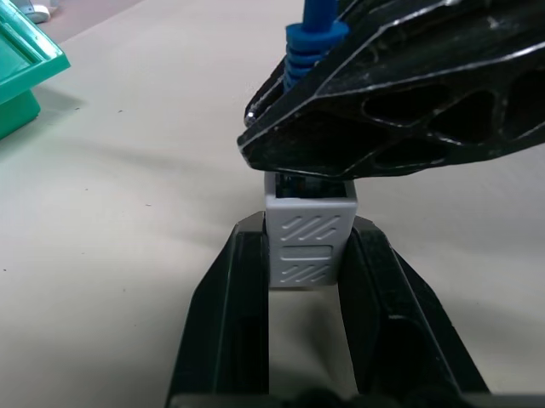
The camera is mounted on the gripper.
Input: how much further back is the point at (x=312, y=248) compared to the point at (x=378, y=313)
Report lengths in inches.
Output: 0.8 inches
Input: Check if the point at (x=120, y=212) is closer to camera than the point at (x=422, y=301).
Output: no
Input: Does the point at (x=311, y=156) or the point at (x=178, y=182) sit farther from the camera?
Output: the point at (x=178, y=182)
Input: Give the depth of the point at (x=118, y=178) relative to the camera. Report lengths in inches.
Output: 5.3 inches
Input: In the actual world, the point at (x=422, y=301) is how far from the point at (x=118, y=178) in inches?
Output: 4.7 inches
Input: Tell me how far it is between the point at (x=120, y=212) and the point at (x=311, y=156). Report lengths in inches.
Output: 3.4 inches
